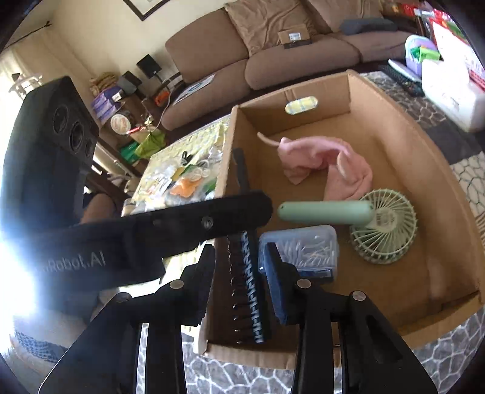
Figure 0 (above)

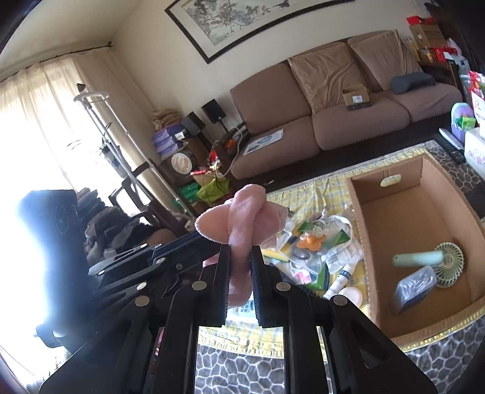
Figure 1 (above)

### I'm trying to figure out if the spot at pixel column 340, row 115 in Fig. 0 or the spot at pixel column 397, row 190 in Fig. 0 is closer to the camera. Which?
The spot at pixel column 397, row 190 in Fig. 0, it seems.

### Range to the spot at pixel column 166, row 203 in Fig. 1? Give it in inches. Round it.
70 in.

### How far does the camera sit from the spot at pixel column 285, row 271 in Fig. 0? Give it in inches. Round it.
The spot at pixel column 285, row 271 in Fig. 0 sits about 3 in away.

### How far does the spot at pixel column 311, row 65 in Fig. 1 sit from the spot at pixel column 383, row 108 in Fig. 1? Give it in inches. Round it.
Approximately 27 in.

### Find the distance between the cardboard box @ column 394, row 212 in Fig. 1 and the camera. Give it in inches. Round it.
It's 13 in away.

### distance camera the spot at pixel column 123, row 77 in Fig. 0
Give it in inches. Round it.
Close to 47 in.

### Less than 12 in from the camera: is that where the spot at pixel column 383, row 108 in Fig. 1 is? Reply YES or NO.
NO

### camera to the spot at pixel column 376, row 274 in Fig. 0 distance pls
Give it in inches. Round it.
The spot at pixel column 376, row 274 in Fig. 0 sits about 6 in away.

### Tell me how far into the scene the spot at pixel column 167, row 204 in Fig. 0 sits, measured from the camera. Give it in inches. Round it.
Close to 12 in.

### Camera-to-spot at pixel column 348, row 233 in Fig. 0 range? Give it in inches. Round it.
Around 7 in.

